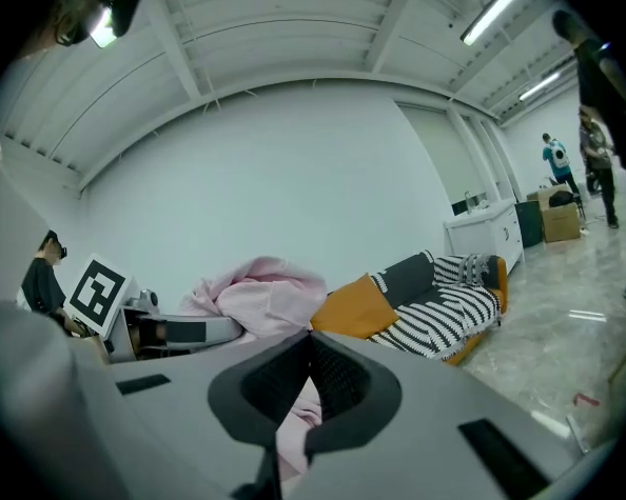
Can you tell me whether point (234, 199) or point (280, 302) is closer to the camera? Point (280, 302).
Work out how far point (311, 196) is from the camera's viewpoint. Approximately 117.0 centimeters.
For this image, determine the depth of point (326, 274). Approximately 114.1 centimeters.
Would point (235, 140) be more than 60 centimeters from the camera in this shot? Yes.
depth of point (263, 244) Approximately 110.0 centimeters.
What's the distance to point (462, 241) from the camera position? Approximately 118.0 centimeters.
